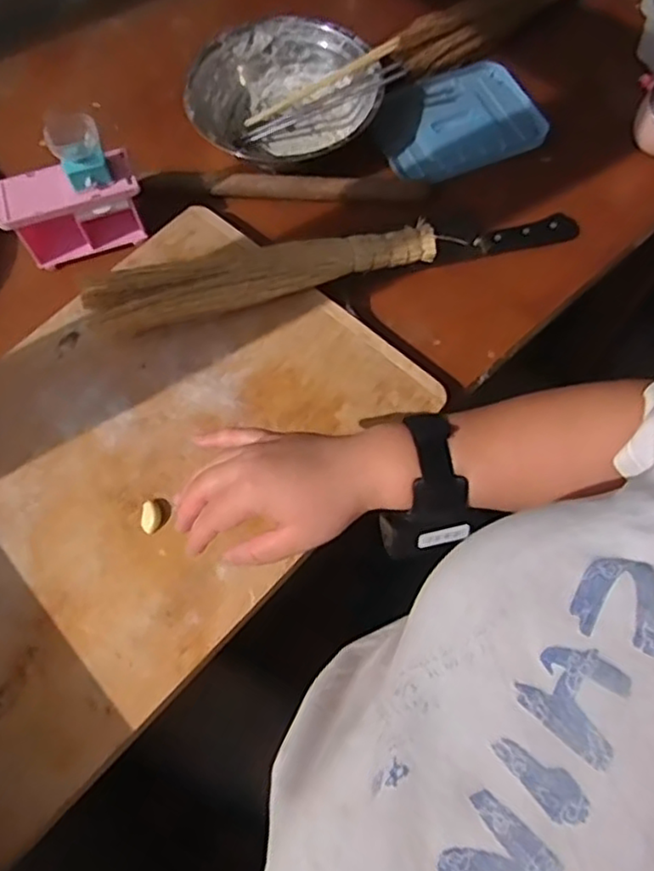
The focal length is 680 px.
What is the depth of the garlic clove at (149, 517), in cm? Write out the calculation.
Edge pixels: (152, 500), (149, 535)
Real size across the view ≈ 3.3 cm
Size in the image = √((152 - 149)² + (535 - 500)²) = 35 px
Distance = focal length × real size / size in the image = 680 × 3.3 / 35 = 64.1 cm
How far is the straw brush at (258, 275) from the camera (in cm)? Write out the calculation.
Edge pixels: (86, 309), (435, 234)
Real size across the view ≈ 37.3 cm
Size in the image = √((435 - 86)² + (309 - 234)²) = 357 px
Distance = focal length × real size / size in the image = 680 × 37.3 / 357 = 71.0 cm
